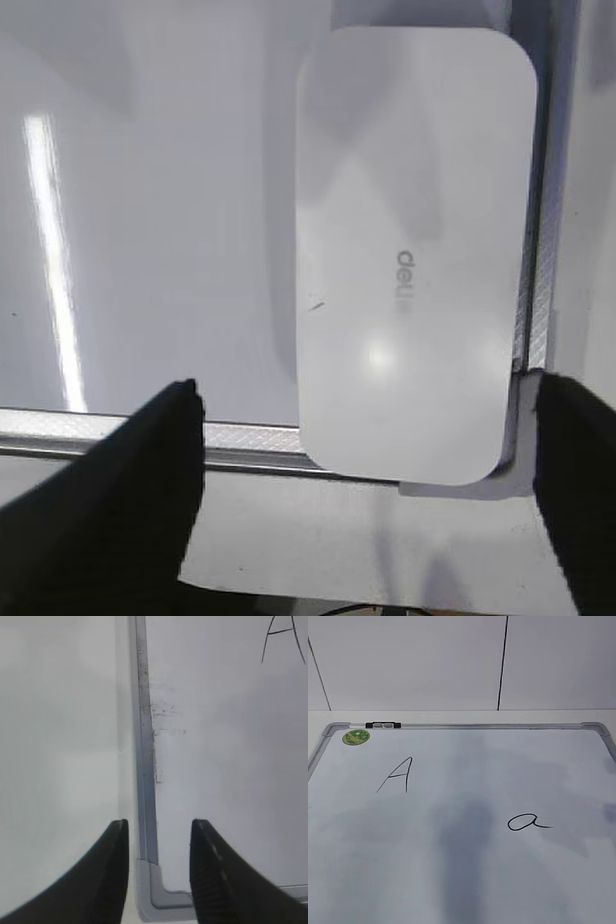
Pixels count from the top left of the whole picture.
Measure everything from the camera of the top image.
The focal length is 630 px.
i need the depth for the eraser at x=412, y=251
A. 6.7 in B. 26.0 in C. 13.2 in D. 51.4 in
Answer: A
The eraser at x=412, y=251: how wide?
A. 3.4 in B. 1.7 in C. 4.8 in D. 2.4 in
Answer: D
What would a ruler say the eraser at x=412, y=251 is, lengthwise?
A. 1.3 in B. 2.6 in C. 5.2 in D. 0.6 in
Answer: C
